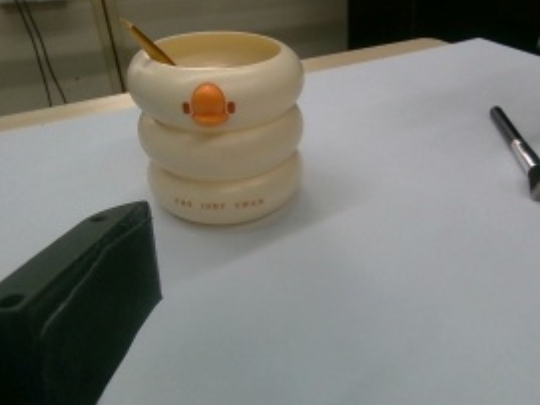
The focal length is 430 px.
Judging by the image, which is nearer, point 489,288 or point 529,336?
point 529,336

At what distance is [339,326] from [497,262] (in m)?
0.11

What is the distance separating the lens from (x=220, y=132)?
23.9 cm

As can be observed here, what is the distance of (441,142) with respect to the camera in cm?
36.0

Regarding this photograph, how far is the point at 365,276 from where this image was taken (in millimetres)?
237

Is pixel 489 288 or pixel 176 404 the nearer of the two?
pixel 176 404

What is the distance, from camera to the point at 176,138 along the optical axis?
243 millimetres

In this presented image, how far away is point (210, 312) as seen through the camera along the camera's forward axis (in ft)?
0.73

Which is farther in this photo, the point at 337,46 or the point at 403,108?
the point at 337,46

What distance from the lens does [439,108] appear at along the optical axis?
1.367 feet

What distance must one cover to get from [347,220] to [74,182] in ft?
0.65

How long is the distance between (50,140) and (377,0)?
1310 mm

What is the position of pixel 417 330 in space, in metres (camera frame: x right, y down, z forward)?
(0.072, 0.062, 0.206)

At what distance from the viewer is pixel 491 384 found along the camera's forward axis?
18.1 cm

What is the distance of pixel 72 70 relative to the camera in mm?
1384

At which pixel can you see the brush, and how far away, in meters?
(527, 152), 0.321 meters

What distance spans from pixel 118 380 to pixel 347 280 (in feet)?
0.39

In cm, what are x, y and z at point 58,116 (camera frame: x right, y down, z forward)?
(-21.8, -9.0, 47.0)

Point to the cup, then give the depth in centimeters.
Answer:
(218, 132), 23.9 centimeters
